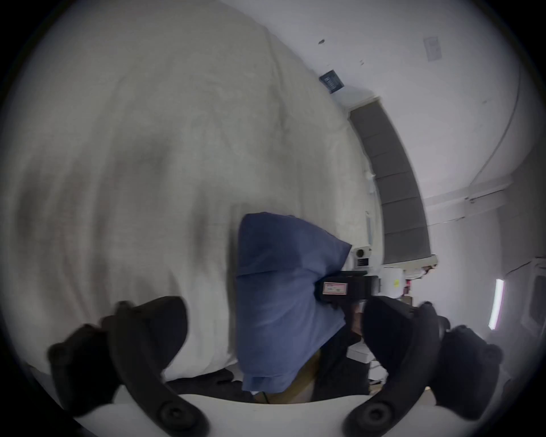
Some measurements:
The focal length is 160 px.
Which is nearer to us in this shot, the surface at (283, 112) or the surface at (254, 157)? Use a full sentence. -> In the comparison between the surface at (283, 112) and the surface at (254, 157), the closer to the camera is the surface at (254, 157).
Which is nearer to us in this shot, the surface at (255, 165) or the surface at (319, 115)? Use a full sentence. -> In the comparison between the surface at (255, 165) and the surface at (319, 115), the closer to the camera is the surface at (255, 165).
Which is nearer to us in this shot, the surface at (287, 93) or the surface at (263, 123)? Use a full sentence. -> In the comparison between the surface at (287, 93) and the surface at (263, 123), the closer to the camera is the surface at (263, 123).
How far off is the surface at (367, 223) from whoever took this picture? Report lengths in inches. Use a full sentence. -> The z-distance from the camera to the surface at (367, 223) is 19.8 inches.
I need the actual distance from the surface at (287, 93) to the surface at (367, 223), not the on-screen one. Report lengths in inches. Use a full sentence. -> distance from the surface at (287, 93) to the surface at (367, 223) is roughly 18.4 inches
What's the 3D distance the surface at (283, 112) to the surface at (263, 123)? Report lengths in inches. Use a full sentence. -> The real-world distance between the surface at (283, 112) and the surface at (263, 123) is approximately 3.0 inches.
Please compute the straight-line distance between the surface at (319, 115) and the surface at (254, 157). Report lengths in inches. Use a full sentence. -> The surface at (319, 115) and the surface at (254, 157) are 13.0 inches apart.
